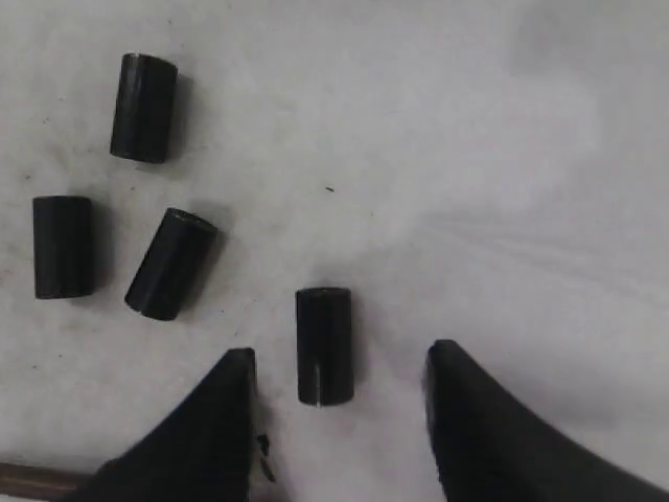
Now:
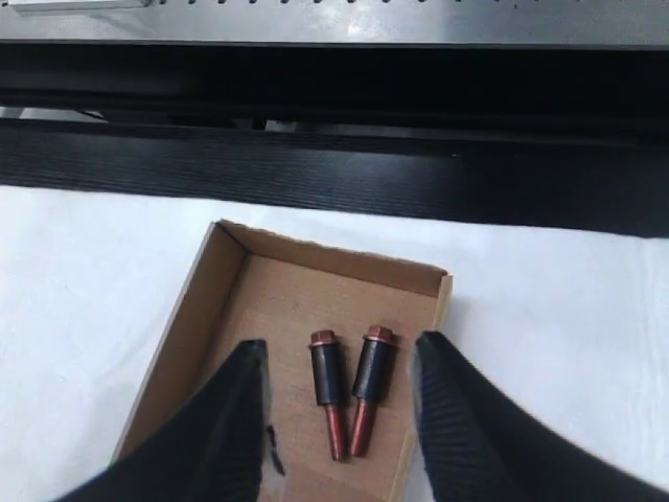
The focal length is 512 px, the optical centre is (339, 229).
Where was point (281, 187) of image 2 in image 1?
out of view
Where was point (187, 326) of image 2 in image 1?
out of view
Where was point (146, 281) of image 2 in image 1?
out of view
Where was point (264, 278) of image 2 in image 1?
out of view
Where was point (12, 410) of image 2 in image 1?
out of view
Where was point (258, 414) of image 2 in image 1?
on the gripper
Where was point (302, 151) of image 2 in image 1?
out of view
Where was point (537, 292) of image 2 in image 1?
out of view
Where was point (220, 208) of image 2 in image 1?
out of view
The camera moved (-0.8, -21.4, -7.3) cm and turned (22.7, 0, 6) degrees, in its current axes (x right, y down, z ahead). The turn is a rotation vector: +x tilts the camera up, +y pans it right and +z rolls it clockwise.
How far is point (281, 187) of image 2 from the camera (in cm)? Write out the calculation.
Same point in image 1: out of view, so can't triangulate
Depth ≈ 37.1 cm
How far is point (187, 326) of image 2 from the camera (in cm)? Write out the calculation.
Same point in image 1: out of view, so can't triangulate
Depth ≈ 29.6 cm
